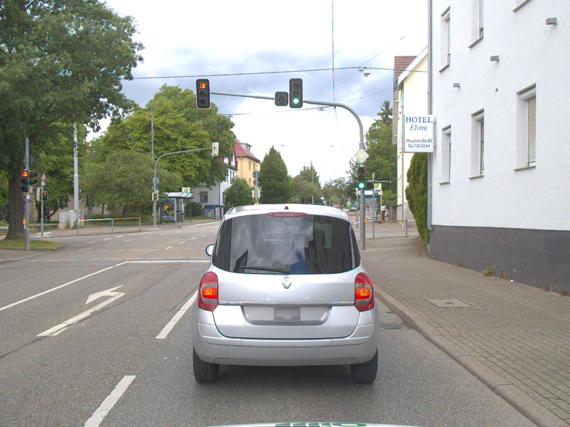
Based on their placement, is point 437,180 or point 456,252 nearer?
point 456,252

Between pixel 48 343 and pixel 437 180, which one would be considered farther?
pixel 437 180

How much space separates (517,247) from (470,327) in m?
4.48

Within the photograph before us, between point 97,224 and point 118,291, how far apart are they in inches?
1614

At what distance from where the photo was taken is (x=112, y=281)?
12733mm

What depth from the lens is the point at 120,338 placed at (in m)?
6.89

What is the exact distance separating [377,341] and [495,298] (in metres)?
5.05

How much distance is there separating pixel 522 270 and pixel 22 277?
36.7ft

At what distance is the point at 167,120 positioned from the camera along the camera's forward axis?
63178 mm

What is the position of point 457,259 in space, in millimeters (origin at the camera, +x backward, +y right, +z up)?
(-14459, 4352, -1111)

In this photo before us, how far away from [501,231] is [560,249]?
90.9 inches

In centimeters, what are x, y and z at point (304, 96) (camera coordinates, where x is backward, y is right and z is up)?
(-2125, 72, 413)

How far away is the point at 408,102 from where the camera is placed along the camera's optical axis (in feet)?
131

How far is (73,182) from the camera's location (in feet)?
184

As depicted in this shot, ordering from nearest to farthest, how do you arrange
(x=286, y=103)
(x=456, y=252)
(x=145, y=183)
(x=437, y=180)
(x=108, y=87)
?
(x=456, y=252)
(x=437, y=180)
(x=286, y=103)
(x=108, y=87)
(x=145, y=183)

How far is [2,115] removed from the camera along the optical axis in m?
23.7

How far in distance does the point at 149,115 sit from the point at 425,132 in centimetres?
5091

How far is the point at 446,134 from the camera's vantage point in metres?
15.7

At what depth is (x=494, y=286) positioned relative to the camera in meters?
10.4

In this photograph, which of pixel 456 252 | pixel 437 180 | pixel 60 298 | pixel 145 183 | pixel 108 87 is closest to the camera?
pixel 60 298

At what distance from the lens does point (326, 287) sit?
4.73 metres

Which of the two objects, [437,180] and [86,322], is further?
[437,180]

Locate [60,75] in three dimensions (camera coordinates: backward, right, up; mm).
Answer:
(-23205, -9055, 5284)
